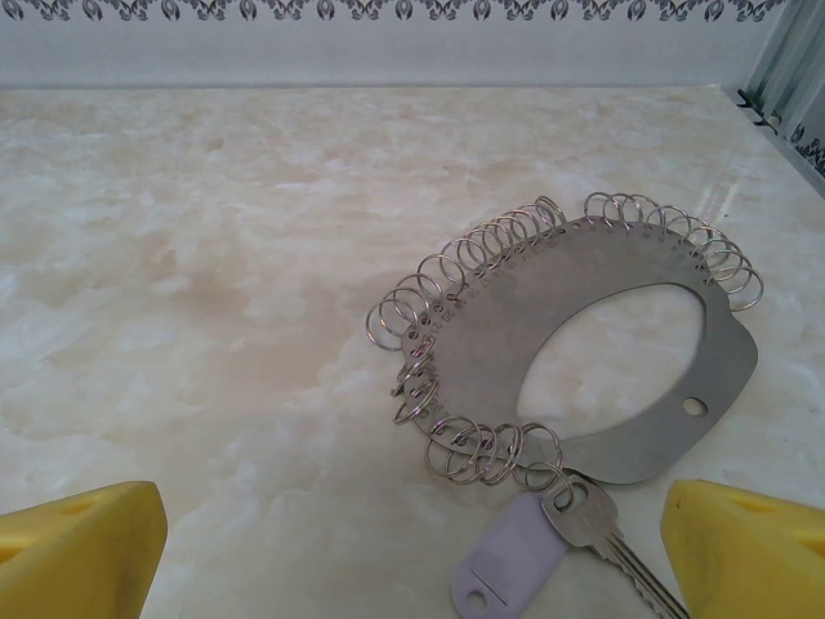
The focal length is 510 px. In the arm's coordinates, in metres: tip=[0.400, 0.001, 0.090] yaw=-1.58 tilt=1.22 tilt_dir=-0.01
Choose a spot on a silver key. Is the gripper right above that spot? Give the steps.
Silver key: pixel (585, 525)
Where the gripper would land: (418, 618)
Offset right in the image: about 0.056 m
Offset up in the image: about 0.027 m
Image right, in the arm's axes = (cos(yaw), sin(yaw)) = (cos(-1.58), sin(-1.58)) = (-0.009, -1.000)
Image up, in the arm's axes = (-sin(yaw), cos(yaw)) = (1.000, -0.009)
Move = offset right * image right + offset up * image up = 0.056 * (-0.009, -1.000) + 0.027 * (1.000, -0.009) = (0.026, -0.056) m
Goal = tip + move = (0.400, 0.001) + (0.026, -0.056) = (0.426, -0.055) m
Length of the move = sqrt(0.026^2 + (-0.056)^2) = 0.062 m
Lined up (within 0.02 m)? 0.062 >= 0.02, so no
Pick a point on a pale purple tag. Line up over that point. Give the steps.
Pale purple tag: pixel (496, 580)
Where the gripper would land: (418, 618)
Offset right in the image: about 0.024 m
Offset up in the image: about 0.010 m
Image right, in the arm's axes = (cos(yaw), sin(yaw)) = (cos(-1.58), sin(-1.58)) = (-0.009, -1.000)
Image up, in the arm's axes = (-sin(yaw), cos(yaw)) = (1.000, -0.009)
Move = offset right * image right + offset up * image up = 0.024 * (-0.009, -1.000) + 0.010 * (1.000, -0.009) = (0.010, -0.024) m
Goal = tip + move = (0.400, 0.001) + (0.010, -0.024) = (0.410, -0.023) m
Length of the move = sqrt(0.010^2 + (-0.024)^2) = 0.026 m
Lined up already (within 0.02 m)? 0.026 >= 0.02, so no
